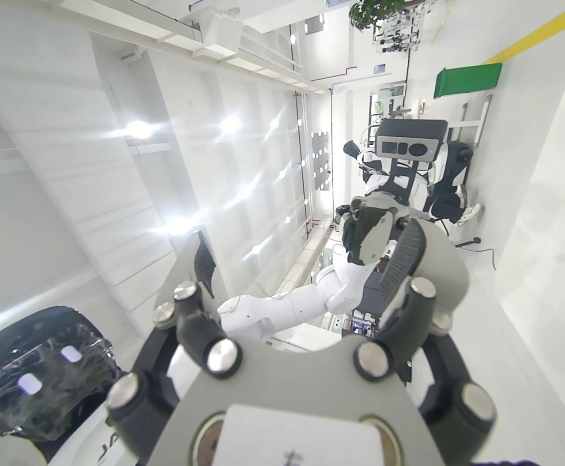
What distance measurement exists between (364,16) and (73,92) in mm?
5936

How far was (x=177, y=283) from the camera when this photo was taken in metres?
0.086

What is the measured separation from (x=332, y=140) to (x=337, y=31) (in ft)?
11.101

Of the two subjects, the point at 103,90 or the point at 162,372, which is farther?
the point at 103,90

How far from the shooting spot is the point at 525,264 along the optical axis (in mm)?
338

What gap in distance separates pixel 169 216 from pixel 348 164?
22.203 ft

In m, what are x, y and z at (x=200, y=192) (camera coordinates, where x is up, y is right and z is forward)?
(0.692, -2.699, 5.351)

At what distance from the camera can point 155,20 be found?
3834mm

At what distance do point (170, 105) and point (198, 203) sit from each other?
2399 millimetres

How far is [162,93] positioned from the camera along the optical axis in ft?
14.944

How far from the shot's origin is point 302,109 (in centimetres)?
813.9

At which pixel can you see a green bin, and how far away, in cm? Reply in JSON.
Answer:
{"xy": [468, 80], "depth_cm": 187.1}

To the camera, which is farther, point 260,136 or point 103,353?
point 260,136

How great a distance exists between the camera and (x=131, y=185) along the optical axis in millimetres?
4527

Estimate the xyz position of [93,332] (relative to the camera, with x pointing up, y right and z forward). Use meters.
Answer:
(-0.254, -0.454, 0.434)

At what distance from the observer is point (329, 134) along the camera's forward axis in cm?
827.0

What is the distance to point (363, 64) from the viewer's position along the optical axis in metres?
6.673

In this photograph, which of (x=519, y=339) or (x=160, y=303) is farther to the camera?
(x=519, y=339)
